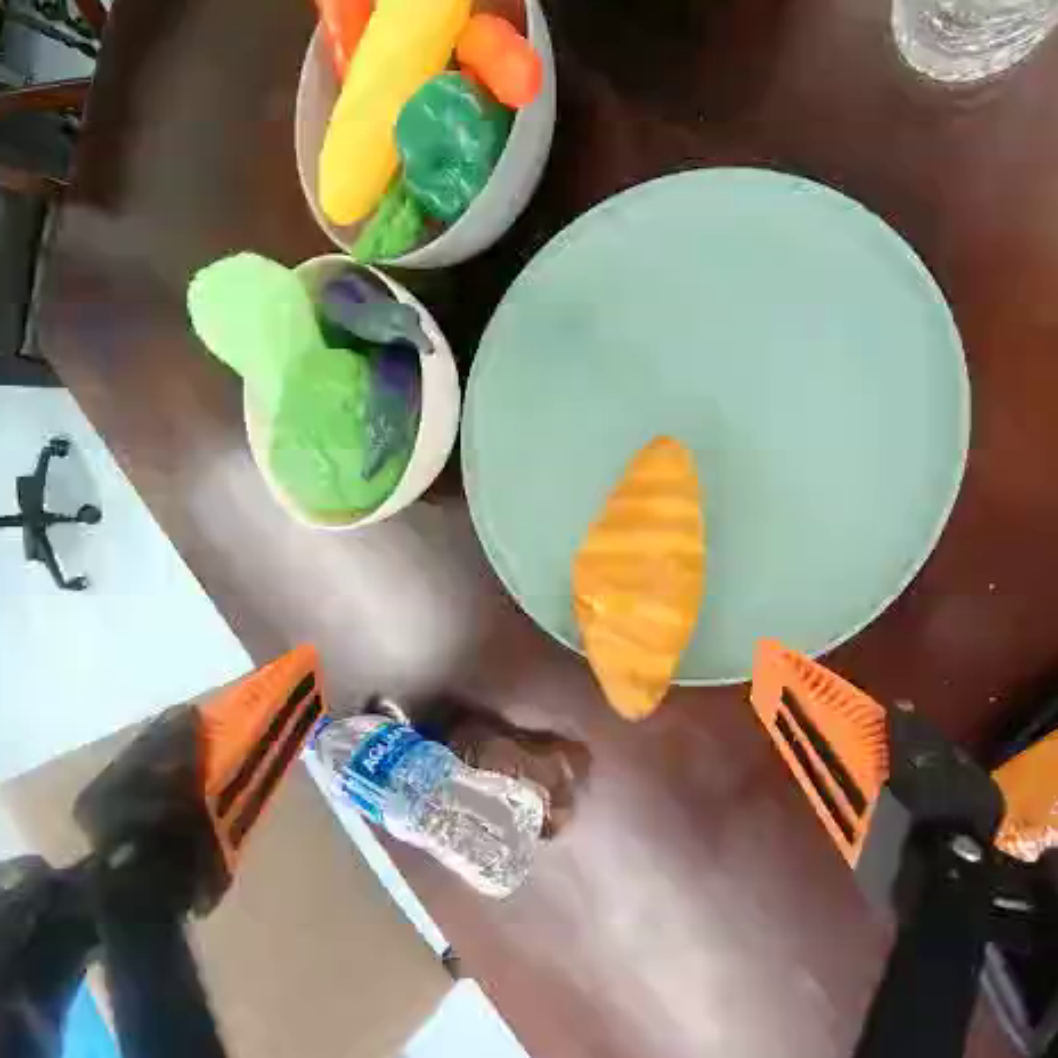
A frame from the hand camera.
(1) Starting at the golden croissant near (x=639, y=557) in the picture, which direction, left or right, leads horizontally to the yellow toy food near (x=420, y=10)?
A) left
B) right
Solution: A
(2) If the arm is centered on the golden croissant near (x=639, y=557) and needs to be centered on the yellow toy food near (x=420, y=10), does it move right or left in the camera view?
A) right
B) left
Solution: B
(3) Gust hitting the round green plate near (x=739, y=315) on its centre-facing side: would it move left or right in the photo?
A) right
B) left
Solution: A
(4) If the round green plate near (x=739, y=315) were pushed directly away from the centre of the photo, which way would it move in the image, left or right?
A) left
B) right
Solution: B
